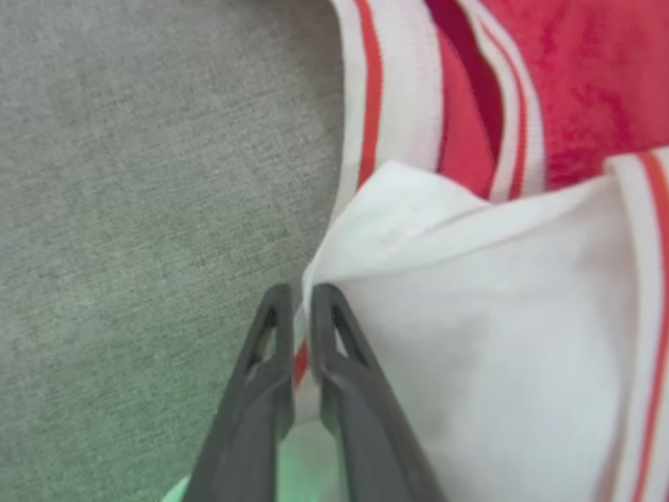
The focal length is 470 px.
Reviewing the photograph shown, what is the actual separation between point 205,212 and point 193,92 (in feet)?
0.127

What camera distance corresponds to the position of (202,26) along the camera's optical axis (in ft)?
0.455

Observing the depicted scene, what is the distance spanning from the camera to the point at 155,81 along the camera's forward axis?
5.40 inches

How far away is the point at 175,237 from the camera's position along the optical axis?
0.131 m

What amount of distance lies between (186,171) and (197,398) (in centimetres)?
6.5

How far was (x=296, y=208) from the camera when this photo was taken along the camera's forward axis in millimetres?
133

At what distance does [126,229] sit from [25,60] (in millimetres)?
66

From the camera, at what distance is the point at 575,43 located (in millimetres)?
119

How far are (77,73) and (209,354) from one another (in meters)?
0.098

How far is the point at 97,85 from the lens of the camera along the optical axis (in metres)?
0.136

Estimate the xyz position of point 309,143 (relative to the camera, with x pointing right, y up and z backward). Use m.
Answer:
(-0.008, 0.032, -0.136)

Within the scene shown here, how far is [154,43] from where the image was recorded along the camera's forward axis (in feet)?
0.453

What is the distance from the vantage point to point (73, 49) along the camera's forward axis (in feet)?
0.449

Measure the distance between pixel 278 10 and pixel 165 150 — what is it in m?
0.057

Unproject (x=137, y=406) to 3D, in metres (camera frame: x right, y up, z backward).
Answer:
(-0.054, -0.042, -0.123)

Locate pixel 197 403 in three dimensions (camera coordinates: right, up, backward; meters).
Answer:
(-0.038, -0.041, -0.123)

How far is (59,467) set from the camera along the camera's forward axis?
121mm

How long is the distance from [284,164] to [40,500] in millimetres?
115
